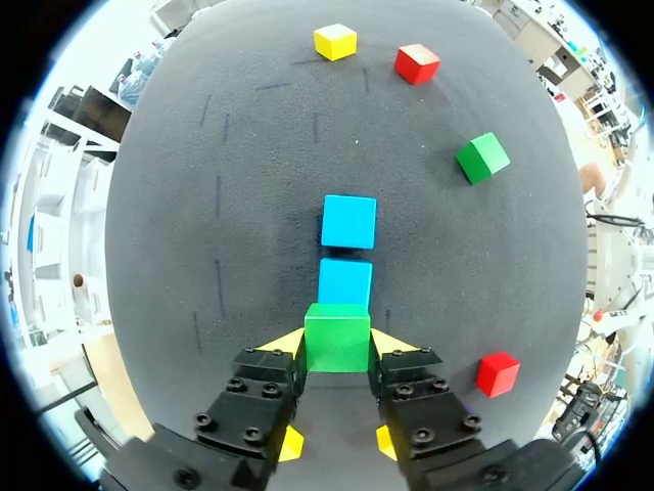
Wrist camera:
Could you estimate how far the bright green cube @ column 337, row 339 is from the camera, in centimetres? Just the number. 9.7
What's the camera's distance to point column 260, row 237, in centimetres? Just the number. 15.3
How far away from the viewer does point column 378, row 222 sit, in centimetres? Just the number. 15.1
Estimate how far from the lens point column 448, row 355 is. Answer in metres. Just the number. 0.149
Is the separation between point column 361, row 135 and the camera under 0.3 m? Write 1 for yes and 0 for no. 1
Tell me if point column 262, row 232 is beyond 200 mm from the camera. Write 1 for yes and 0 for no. 0
